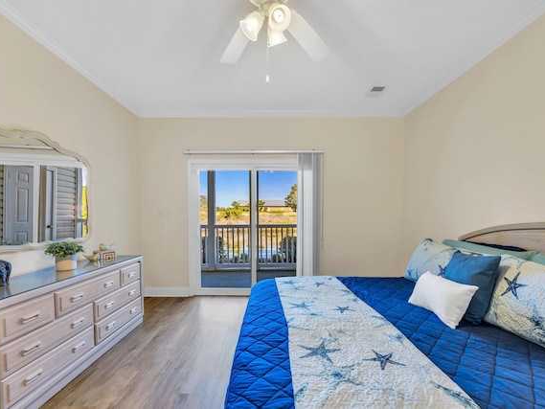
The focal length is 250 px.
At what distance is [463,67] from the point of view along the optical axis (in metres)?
2.38

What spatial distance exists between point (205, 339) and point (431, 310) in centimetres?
195

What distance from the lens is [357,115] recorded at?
351 centimetres

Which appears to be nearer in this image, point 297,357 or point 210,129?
point 297,357

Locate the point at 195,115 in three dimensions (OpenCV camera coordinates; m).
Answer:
(-1.08, -1.25, 3.45)

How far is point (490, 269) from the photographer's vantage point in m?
1.51

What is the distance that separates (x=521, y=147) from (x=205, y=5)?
2475mm

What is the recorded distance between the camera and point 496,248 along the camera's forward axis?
6.13ft

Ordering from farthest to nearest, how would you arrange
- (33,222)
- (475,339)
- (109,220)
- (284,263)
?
1. (284,263)
2. (109,220)
3. (33,222)
4. (475,339)

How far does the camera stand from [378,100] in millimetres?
3153

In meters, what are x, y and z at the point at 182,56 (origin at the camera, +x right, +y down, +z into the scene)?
(-0.82, -1.33, 2.21)

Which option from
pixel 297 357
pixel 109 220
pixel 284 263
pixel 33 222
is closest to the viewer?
pixel 297 357

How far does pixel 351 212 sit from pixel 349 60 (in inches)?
76.6

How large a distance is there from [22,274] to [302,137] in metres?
3.23

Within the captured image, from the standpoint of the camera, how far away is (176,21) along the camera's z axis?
1797mm

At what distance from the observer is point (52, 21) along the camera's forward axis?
5.87 feet

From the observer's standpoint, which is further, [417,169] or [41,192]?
[417,169]

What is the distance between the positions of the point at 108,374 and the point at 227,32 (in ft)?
9.25

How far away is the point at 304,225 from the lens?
352cm

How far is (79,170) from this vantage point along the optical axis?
2.38 meters

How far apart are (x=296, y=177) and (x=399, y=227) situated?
162cm

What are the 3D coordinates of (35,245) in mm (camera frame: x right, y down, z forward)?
(-1884, 327, 1920)

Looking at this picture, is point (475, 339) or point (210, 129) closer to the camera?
point (475, 339)
